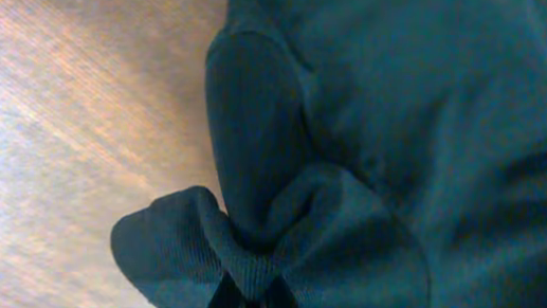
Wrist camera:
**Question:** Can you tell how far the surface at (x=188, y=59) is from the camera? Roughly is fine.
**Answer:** ~7 inches

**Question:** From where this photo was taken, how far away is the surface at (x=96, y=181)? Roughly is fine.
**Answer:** ~7 inches

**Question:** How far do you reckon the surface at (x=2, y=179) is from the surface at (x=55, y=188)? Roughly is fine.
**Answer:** ~1 inch

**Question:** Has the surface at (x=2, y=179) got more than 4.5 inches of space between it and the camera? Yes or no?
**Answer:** yes

